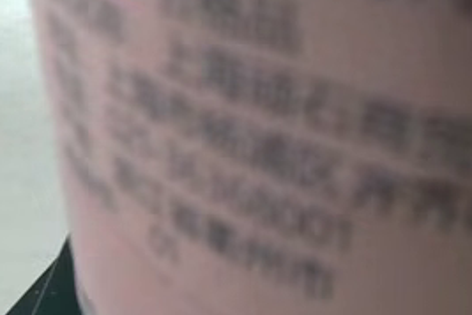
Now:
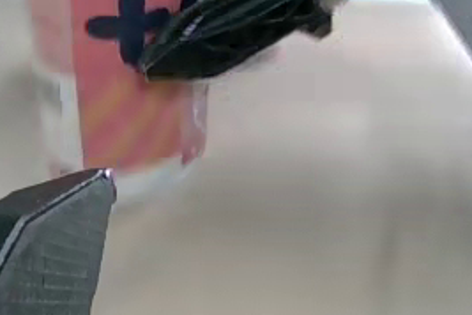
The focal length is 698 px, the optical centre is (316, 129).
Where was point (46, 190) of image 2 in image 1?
on the gripper
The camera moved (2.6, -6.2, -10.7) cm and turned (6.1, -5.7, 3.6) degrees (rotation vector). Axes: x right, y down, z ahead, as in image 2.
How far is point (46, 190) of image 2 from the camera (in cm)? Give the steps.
Match in image 1: it moves with the camera, so can't triangulate
Depth by eye ≈ 8.8 cm
